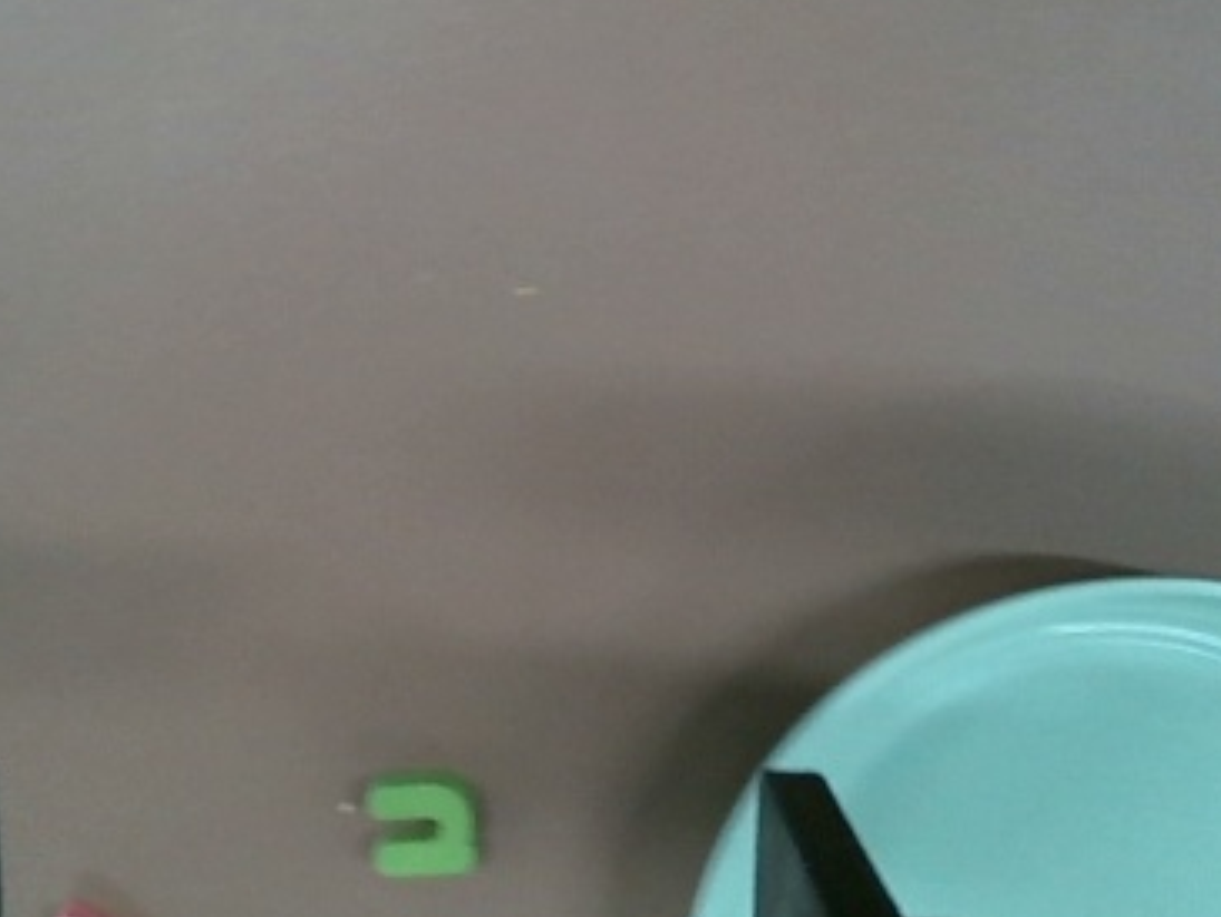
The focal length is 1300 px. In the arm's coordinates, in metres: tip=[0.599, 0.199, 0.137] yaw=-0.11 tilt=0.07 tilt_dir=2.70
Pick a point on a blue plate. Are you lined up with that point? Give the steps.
Blue plate: at (1205, 791)
Going straight down, the gripper lands at: (463, 526)
Offset right in the picture ≈ 0.171 m
Offset up in the picture ≈ -0.061 m
Picture right, in the arm's axes = (cos(yaw), sin(yaw)) = (cos(-0.11), sin(-0.11)) = (0.994, -0.110)
Picture up, in the arm's axes = (-sin(yaw), cos(yaw)) = (0.110, 0.994)
Move = offset right × picture right + offset up × picture up = 0.171 × (0.994, -0.110) + (-0.061) × (0.110, 0.994) = (0.163, -0.079) m
Goal = tip + move = (0.599, 0.199) + (0.163, -0.079) = (0.762, 0.120) m
Distance to move = √(0.163² + (-0.079)²) = 0.181 m
Lined up (within 0.02 m)? 0.181 ≥ 0.02, so no
